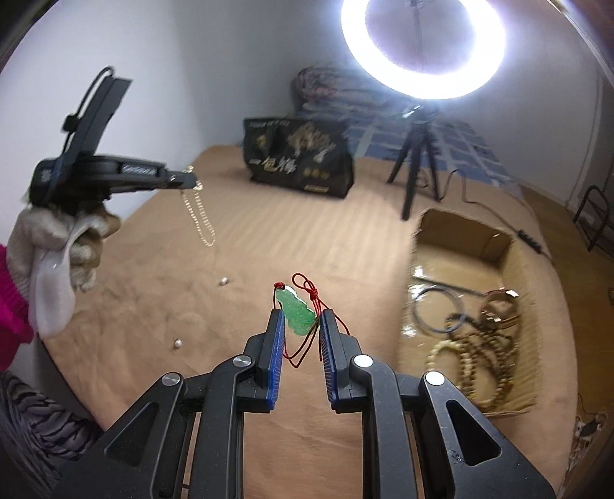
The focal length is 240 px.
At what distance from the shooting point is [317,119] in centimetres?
37.0

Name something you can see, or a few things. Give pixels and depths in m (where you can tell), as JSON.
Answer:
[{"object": "green pendant", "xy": [296, 312], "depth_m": 0.123}, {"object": "cardboard box", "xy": [515, 269]}, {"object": "bed", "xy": [345, 245], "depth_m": 0.351}]

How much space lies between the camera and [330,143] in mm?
388

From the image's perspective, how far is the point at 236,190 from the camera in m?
0.492

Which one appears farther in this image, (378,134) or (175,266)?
(378,134)

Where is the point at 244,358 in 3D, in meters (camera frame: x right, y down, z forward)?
(-0.020, 0.036, 0.076)

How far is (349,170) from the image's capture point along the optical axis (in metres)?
0.424

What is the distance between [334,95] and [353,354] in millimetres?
1200

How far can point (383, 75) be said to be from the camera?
28.7 cm

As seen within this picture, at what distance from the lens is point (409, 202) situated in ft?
1.260

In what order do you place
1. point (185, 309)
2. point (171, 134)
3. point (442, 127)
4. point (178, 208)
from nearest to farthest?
1. point (185, 309)
2. point (178, 208)
3. point (171, 134)
4. point (442, 127)

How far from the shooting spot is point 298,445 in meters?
0.172

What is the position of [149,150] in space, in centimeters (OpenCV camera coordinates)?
(-40.1, -27.6, 47.9)

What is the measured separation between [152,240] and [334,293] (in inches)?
14.19

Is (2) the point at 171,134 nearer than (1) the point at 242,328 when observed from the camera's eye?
No

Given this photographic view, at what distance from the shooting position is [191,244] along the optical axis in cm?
38.3

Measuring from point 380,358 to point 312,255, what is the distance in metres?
0.175

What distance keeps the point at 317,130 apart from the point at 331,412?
1.387 feet
